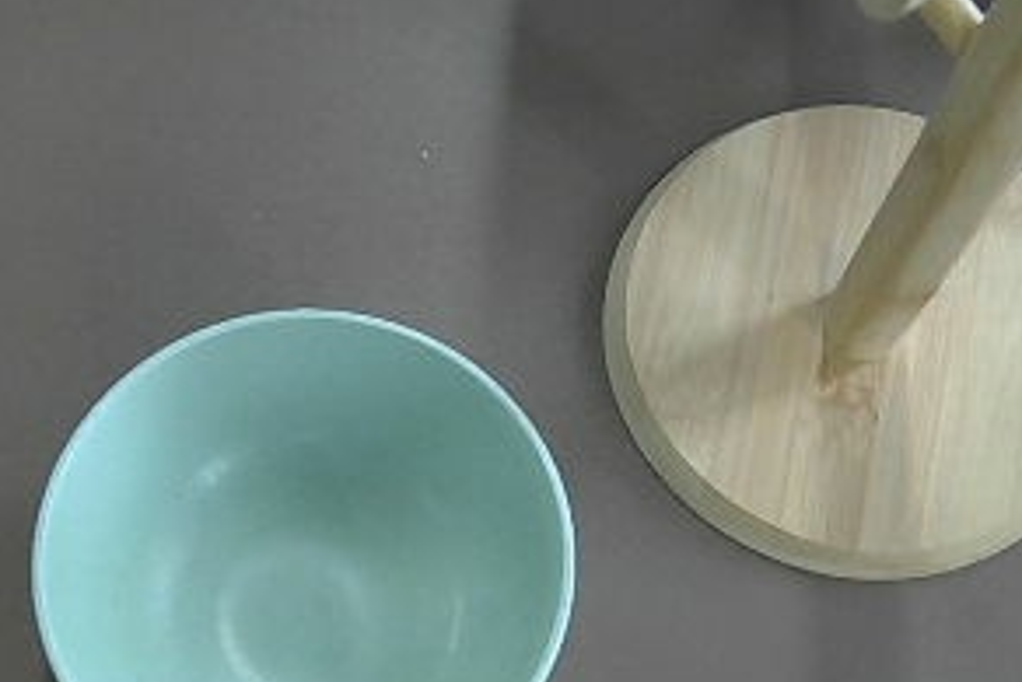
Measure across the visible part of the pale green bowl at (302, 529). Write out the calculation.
Physical size ~ 13.3 cm
Opposite edges: (33, 568), (572, 568)
Size in the image = 572 - 33 = 539 px
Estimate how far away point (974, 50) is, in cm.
34.6
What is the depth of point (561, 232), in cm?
49.5
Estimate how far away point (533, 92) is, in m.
0.510
